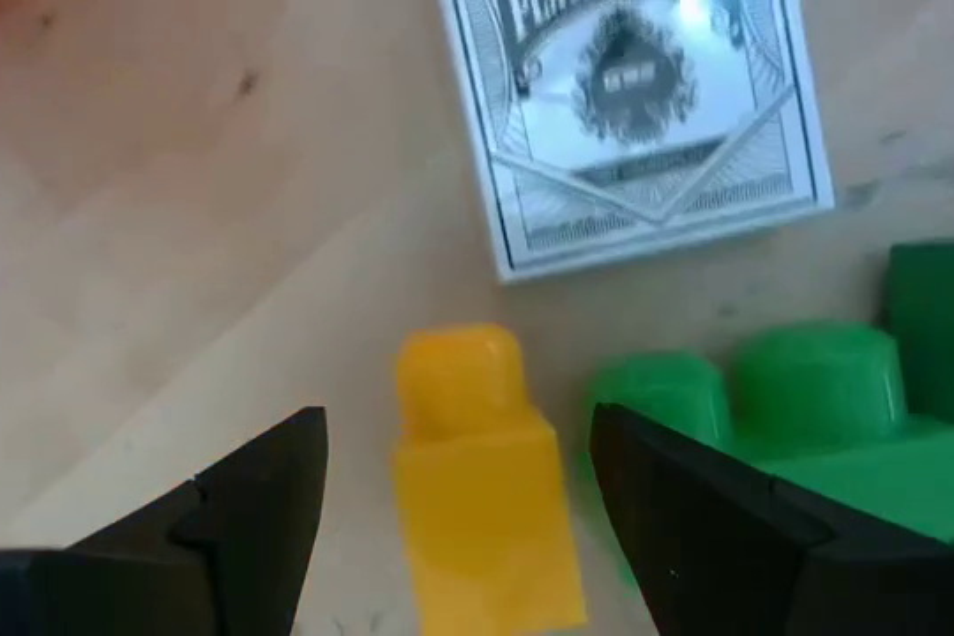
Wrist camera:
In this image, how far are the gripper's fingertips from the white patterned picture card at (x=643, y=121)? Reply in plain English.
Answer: From the end effector fingertips to the white patterned picture card at (x=643, y=121) it is 6.8 centimeters.
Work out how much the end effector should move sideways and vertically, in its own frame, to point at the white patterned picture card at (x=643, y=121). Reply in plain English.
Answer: Aligning the claw with the white patterned picture card at (x=643, y=121) in the gripper's frame takes 3.6 centimeters to the right and 5.5 centimeters up.
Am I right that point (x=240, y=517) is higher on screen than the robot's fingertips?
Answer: No.
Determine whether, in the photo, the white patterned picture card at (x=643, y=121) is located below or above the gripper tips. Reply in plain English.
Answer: The white patterned picture card at (x=643, y=121) appears above the gripper tips in the photo.
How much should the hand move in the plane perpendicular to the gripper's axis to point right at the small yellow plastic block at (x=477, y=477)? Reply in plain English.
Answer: Lining up the fingers on the small yellow plastic block at (x=477, y=477) means moving them 0.4 centimeters to the right and 0.6 centimeters down.
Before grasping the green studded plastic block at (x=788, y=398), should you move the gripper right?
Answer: yes
